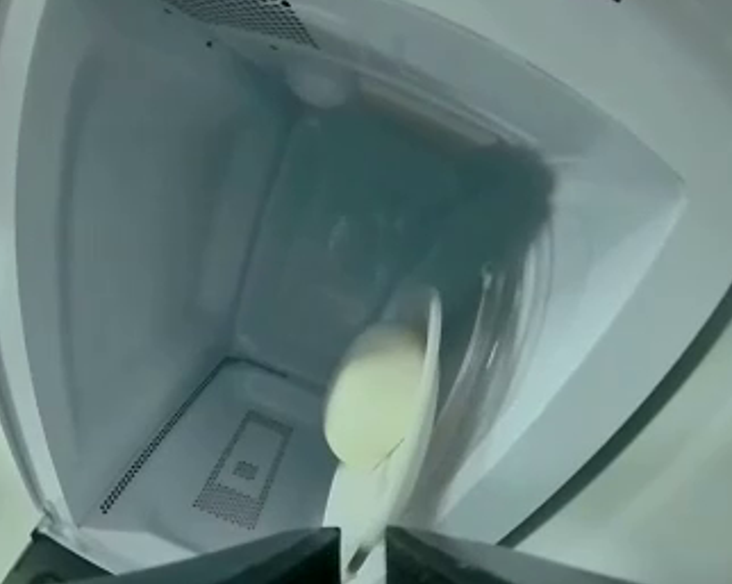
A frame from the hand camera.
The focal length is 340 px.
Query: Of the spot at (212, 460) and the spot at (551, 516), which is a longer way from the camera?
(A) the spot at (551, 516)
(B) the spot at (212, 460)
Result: B
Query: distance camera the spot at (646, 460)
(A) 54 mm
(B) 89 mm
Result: B
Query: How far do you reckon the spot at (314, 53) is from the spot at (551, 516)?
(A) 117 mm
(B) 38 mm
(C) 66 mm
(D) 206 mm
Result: D
